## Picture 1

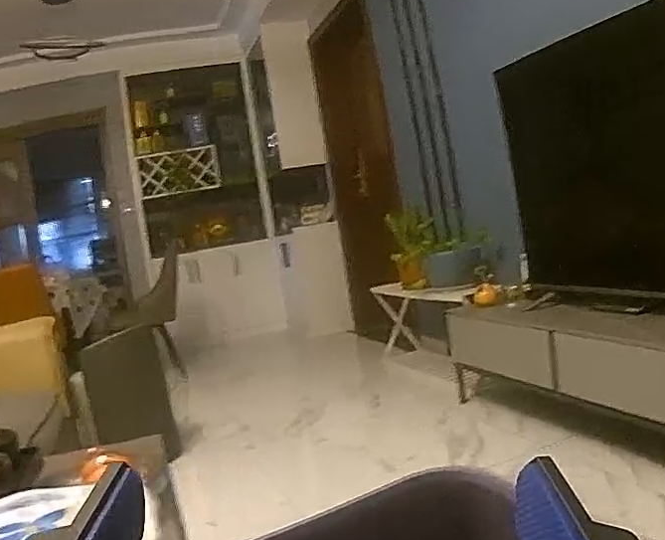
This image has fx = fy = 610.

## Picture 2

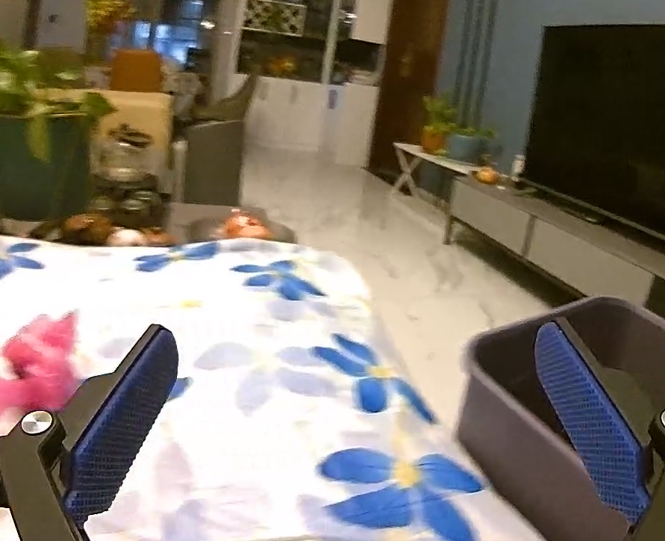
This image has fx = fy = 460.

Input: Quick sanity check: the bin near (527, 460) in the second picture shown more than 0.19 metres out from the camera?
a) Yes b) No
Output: a) Yes
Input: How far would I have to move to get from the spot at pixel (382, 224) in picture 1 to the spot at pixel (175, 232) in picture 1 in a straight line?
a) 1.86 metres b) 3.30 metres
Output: a) 1.86 metres
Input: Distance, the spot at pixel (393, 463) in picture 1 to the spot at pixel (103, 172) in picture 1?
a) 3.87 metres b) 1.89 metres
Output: a) 3.87 metres
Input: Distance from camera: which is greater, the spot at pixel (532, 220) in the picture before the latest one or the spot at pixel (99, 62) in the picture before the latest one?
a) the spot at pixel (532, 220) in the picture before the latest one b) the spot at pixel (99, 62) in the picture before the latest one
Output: b) the spot at pixel (99, 62) in the picture before the latest one
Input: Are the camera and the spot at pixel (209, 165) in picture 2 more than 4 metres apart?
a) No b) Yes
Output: a) No
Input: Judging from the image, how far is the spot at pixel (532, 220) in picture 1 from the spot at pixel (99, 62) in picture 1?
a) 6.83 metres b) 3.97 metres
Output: b) 3.97 metres
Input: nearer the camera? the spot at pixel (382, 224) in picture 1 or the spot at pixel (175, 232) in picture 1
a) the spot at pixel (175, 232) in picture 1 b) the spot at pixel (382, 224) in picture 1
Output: b) the spot at pixel (382, 224) in picture 1
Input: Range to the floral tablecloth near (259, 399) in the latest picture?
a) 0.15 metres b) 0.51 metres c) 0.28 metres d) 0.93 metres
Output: c) 0.28 metres
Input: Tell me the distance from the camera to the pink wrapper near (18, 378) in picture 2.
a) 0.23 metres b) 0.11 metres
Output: a) 0.23 metres
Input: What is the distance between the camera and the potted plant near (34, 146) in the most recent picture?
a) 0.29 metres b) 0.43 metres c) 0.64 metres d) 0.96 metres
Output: b) 0.43 metres
